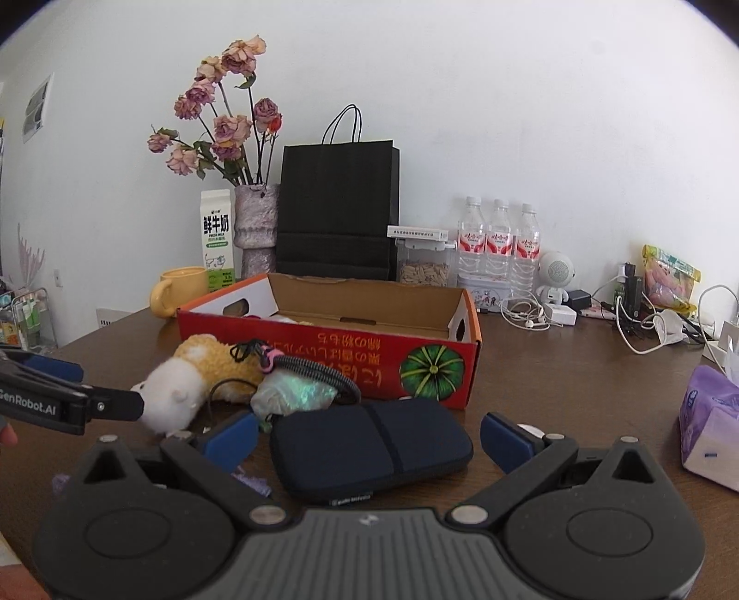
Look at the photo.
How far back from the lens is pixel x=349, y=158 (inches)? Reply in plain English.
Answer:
In camera coordinates, pixel x=349, y=158 has a depth of 25.2 in.
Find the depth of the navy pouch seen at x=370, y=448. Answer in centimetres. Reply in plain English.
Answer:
From the lens, the navy pouch seen at x=370, y=448 is about 21.4 cm away.
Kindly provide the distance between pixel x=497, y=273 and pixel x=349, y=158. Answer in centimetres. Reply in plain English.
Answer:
The estimated distance from pixel x=349, y=158 to pixel x=497, y=273 is 39.5 cm.
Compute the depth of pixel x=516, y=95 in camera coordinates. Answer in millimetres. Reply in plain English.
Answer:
Seen from the camera, pixel x=516, y=95 lies at a depth of 599 mm.
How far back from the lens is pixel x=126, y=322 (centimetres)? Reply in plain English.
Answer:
Along the camera's viewing axis, pixel x=126, y=322 is 51.4 cm out.
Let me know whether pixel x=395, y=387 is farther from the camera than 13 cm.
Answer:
Yep.
